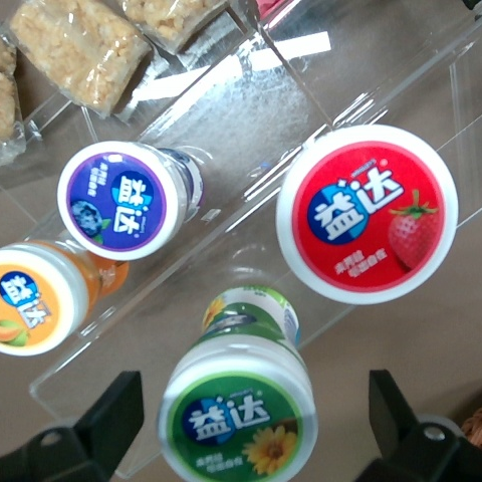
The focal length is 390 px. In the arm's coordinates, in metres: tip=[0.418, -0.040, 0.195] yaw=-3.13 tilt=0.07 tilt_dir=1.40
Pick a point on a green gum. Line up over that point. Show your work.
Green gum: at (240, 418)
Spot straight below the gripper: (259, 374)
Gap right in the picture ≈ -0.004 m
Gap up in the picture ≈ 0.000 m
Picture right, in the arm's axes = (cos(yaw), sin(yaw)) = (cos(-3.13), sin(-3.13)) = (-1.000, -0.012)
Picture up, in the arm's axes = (-sin(yaw), cos(yaw)) = (0.012, -1.000)
Move = gap right × picture right + gap up × picture up = -0.004 × (-1.000, -0.012) + 0.000 × (0.012, -1.000) = (0.004, 0.000) m
Goal = tip + move = (0.418, -0.040) + (0.004, 0.000) = (0.422, -0.040) m
Length of the move = √(0.004² + 0.000²) = 0.004 m
Lined up already (within 0.02 m)? 0.004 < 0.02, so yes
